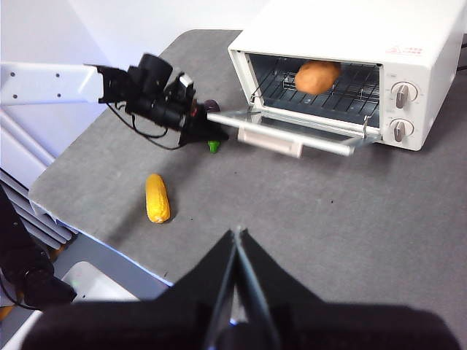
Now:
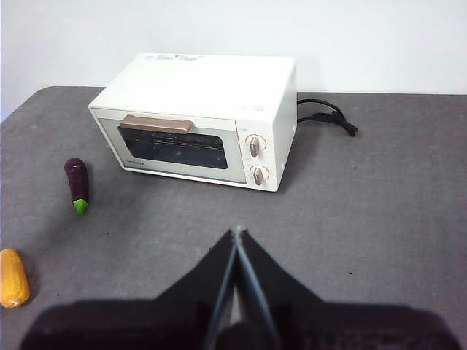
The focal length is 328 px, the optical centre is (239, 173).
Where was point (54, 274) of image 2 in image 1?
[189, 201]
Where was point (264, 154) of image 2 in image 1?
[412, 106]
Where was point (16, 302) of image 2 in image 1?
[160, 219]
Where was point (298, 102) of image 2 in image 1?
[463, 46]
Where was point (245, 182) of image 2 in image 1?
[381, 137]
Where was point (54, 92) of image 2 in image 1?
[195, 36]
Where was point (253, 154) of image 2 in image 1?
[398, 106]
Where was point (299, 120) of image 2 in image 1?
[459, 68]
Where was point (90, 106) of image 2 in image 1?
[230, 49]
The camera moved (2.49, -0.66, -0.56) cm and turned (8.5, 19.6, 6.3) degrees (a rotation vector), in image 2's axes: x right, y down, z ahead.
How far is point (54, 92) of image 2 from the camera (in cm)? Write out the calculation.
In image 1: (195, 36)
Lens distortion: small
Without the rotation = (195, 36) rotated by (-8.5, -19.6, -6.3) degrees = (62, 90)
Parallax in x = 62 - 54 = 8 px, too small to triangulate
Depth by eye: about 109.1 cm
